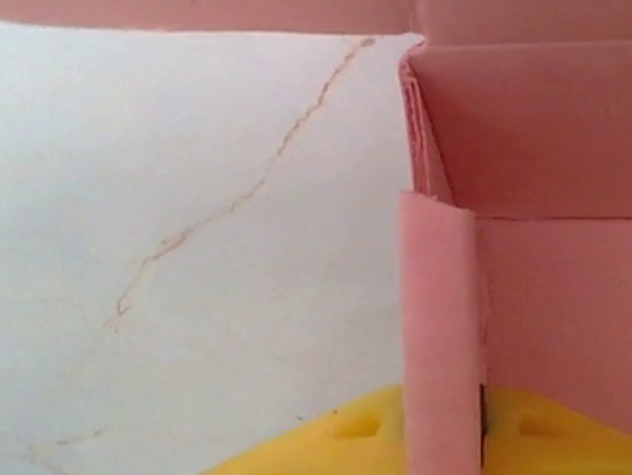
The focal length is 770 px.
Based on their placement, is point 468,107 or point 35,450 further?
point 35,450

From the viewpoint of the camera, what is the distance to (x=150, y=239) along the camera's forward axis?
13.8cm

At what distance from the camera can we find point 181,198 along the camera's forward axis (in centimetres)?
13.9

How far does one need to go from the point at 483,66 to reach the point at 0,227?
0.097 metres

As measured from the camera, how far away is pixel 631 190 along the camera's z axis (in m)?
0.109

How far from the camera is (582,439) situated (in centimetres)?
7.6

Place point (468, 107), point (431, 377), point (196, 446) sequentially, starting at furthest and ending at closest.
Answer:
point (196, 446) → point (468, 107) → point (431, 377)

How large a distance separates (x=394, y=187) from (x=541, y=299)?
3.1 cm

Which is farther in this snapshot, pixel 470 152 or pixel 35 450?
pixel 35 450

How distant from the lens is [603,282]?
0.380ft

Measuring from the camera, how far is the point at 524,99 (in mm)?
93

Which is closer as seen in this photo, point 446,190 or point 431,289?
point 431,289

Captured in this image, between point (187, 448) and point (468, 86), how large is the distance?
0.239 feet

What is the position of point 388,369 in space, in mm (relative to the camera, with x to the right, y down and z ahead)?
(12, 20, 123)

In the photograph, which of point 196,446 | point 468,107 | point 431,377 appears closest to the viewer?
point 431,377

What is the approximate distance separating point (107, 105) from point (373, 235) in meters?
0.057

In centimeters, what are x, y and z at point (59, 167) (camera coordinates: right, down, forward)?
(-4.6, -1.3, 14.7)

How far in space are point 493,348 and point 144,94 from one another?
0.259ft

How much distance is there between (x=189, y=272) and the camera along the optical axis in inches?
5.32

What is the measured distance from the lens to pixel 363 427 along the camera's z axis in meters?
0.084

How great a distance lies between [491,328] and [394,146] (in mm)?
35

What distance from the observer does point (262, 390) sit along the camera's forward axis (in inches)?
4.99

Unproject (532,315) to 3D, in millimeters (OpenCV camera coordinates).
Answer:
(34, 12, 118)
